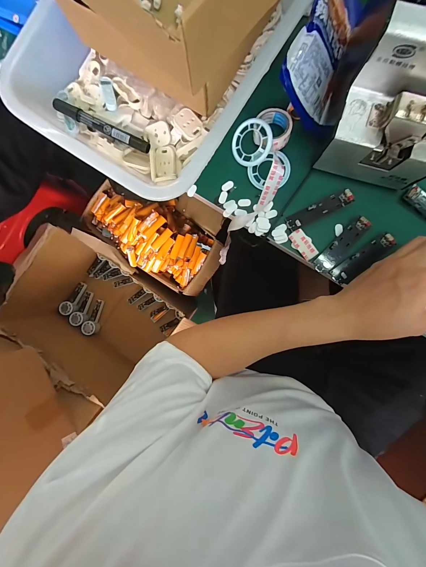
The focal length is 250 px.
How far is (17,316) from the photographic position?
2.798ft

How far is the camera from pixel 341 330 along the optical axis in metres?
0.302

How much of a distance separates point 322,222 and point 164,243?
0.454 m

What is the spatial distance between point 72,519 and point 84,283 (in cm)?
106.1

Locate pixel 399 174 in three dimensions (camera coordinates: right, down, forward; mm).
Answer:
(229, -134, 312)

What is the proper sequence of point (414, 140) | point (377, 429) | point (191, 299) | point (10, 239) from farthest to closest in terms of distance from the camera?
1. point (191, 299)
2. point (10, 239)
3. point (377, 429)
4. point (414, 140)

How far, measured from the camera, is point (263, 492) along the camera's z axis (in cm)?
19.0

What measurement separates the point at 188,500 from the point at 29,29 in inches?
19.55

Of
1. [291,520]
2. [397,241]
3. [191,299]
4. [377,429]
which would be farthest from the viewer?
[191,299]

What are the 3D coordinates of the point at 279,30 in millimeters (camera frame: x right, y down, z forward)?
(72, -275, 274)

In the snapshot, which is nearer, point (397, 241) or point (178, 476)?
point (178, 476)

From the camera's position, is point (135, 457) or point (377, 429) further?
point (377, 429)

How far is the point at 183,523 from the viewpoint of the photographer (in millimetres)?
161

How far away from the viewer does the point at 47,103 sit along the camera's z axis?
331 mm

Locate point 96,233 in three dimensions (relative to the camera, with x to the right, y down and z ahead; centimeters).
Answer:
(-38.0, -16.3, 82.3)

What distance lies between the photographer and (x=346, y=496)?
0.211 meters

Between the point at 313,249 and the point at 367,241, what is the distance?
0.242 ft

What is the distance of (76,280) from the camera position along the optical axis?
106.6 cm

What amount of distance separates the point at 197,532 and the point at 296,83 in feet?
1.433

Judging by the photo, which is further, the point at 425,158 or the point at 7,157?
the point at 7,157

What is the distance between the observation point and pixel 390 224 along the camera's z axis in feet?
1.132

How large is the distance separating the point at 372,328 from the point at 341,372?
0.258 meters

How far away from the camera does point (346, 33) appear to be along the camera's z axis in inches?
13.40
